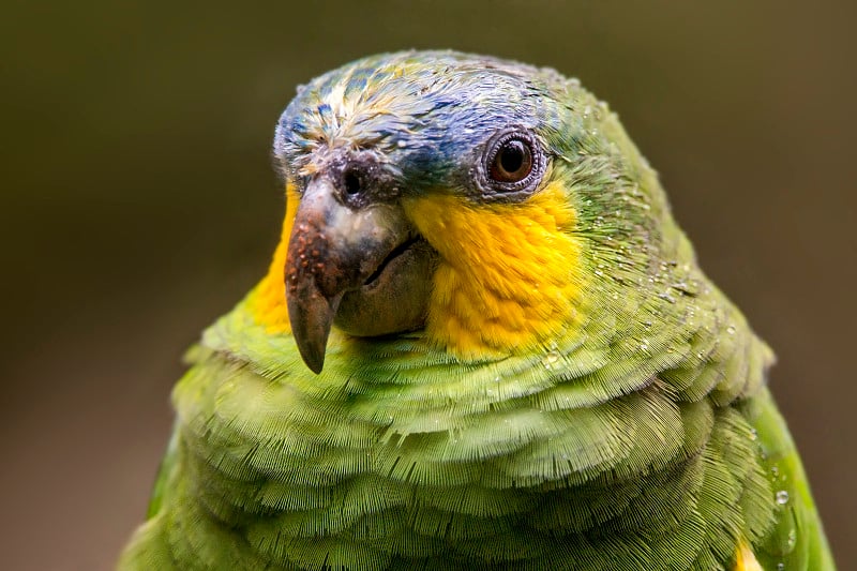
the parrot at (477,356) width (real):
8.6 centimeters
